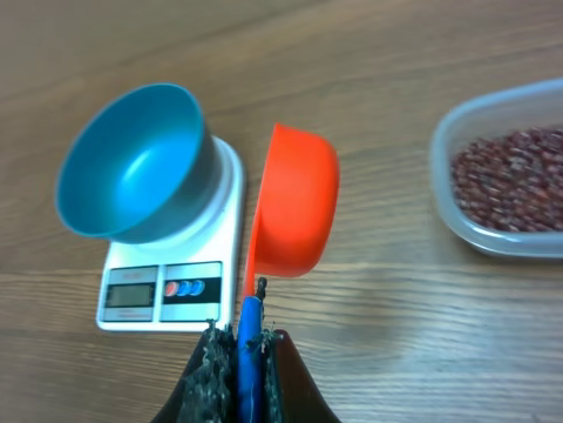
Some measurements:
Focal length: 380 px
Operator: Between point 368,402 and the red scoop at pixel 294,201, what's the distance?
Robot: My estimate is 0.218 meters.
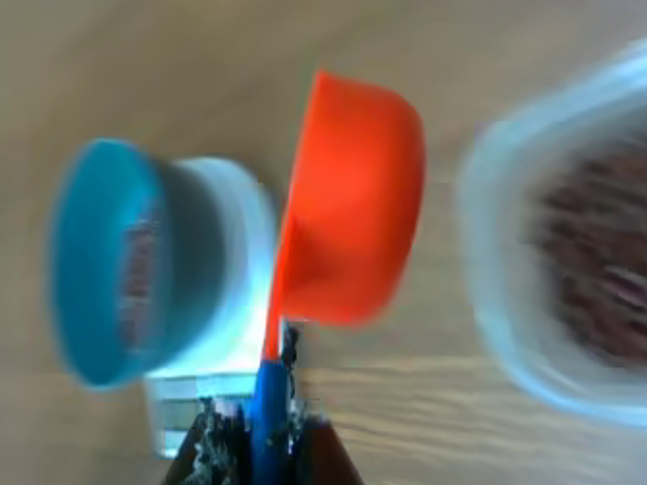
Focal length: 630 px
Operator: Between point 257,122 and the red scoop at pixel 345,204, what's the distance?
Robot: My estimate is 0.345 meters.
